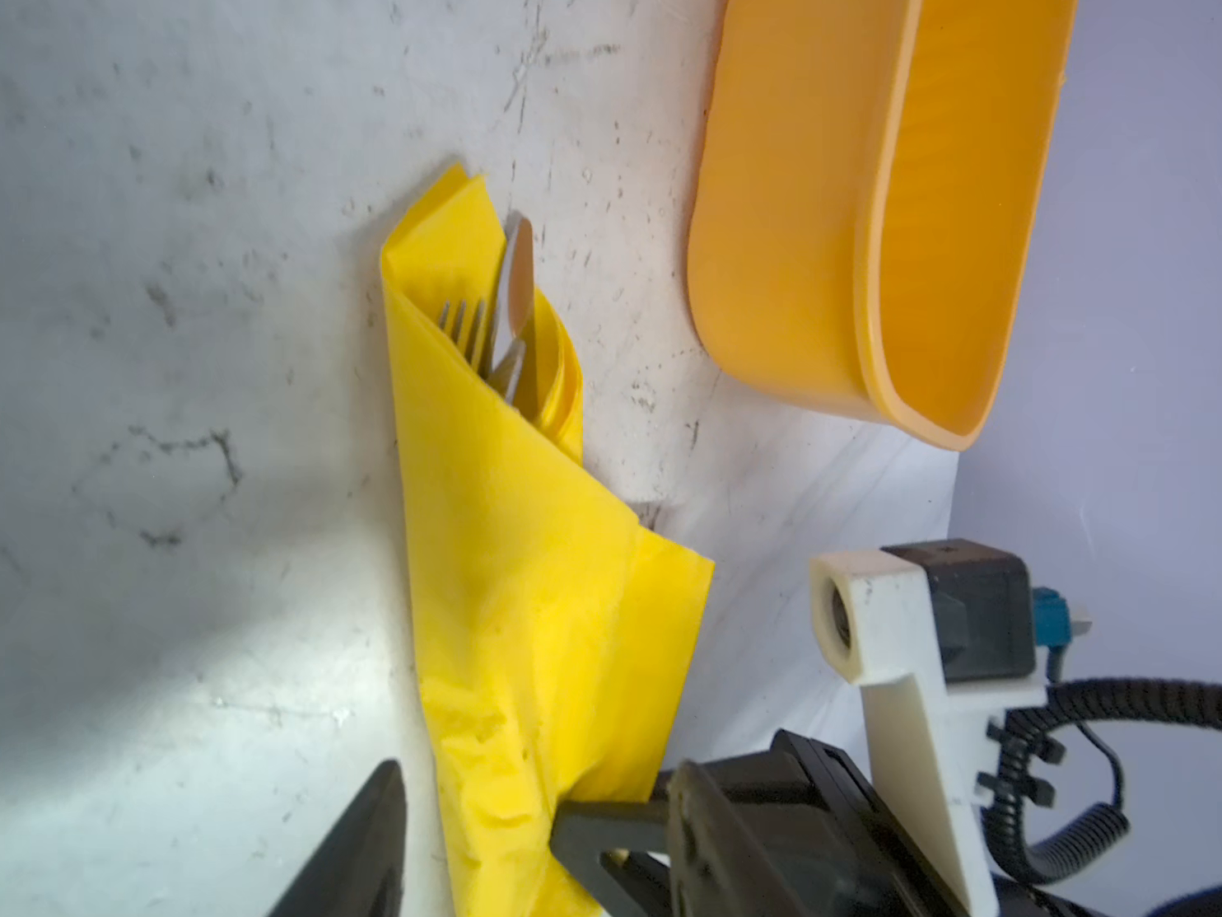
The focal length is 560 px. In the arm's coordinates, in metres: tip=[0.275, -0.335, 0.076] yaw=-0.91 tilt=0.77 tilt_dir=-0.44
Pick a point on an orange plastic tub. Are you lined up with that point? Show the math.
Orange plastic tub: at (837, 205)
Where the gripper would land if lowered straight down: (383, 671)
Gap right in the image ≈ 0.098 m
Gap up in the image ≈ 0.107 m
Image right, in the arm's axes = (cos(yaw), sin(yaw)) = (cos(-0.91), sin(-0.91)) = (0.614, -0.790)
Image up, in the arm's axes = (-sin(yaw), cos(yaw)) = (0.790, 0.614)
Move = gap right · image right + gap up · image up = 0.098 · (0.614, -0.790) + 0.107 · (0.790, 0.614) = (0.145, -0.012) m
New position = tip + move = (0.275, -0.335) + (0.145, -0.012) = (0.420, -0.347) m
Length of the move = √(0.145² + (-0.012)²) = 0.145 m
Lined up (within 0.02 m)? 0.145 ≥ 0.02, so no
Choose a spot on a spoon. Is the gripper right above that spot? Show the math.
Spoon: at (501, 320)
Where the gripper would land if lowered straight down: (383, 671)
Gap right in the image ≈ 0.029 m
Gap up in the image ≈ 0.080 m
Image right, in the arm's axes = (cos(yaw), sin(yaw)) = (cos(-0.91), sin(-0.91)) = (0.614, -0.790)
Image up, in the arm's axes = (-sin(yaw), cos(yaw)) = (0.790, 0.614)
Move = gap right · image right + gap up · image up = 0.029 · (0.614, -0.790) + 0.080 · (0.790, 0.614) = (0.081, 0.026) m
New position = tip + move = (0.275, -0.335) + (0.081, 0.026) = (0.356, -0.309) m
Length of the move = √(0.081² + 0.026²) = 0.085 m
Lined up (within 0.02 m)? 0.085 ≥ 0.02, so no
